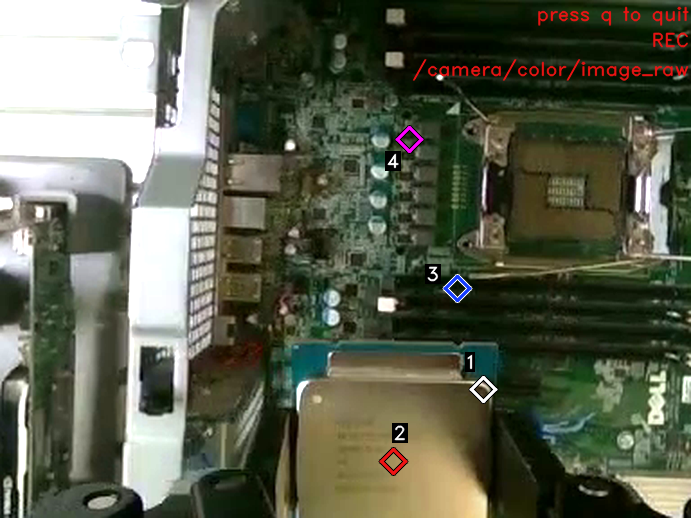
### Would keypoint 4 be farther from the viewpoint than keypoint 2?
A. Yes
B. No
A

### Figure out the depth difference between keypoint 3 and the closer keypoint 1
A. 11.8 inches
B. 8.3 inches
B

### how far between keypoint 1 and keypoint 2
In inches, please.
0.9 inches

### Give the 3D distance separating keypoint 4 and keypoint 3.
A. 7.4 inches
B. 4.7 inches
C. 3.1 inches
C

